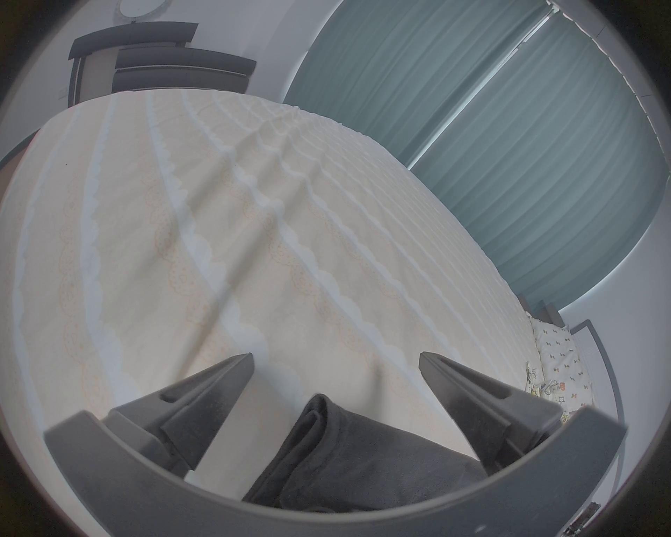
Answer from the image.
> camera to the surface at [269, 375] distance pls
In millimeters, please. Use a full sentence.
The surface at [269, 375] is at a depth of 88 mm.
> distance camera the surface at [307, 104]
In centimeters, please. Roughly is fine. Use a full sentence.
The depth of the surface at [307, 104] is 138 cm.
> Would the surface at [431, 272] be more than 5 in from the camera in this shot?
yep
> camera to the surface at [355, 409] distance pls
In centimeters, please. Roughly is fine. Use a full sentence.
Along the camera's viewing axis, the surface at [355, 409] is 10 cm out.
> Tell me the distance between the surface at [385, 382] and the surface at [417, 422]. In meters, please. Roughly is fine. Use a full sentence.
A straight line from the surface at [385, 382] to the surface at [417, 422] would be 0.05 m long.
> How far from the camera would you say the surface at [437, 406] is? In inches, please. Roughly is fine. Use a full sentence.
From where the picture was taken, the surface at [437, 406] is about 5 in away.
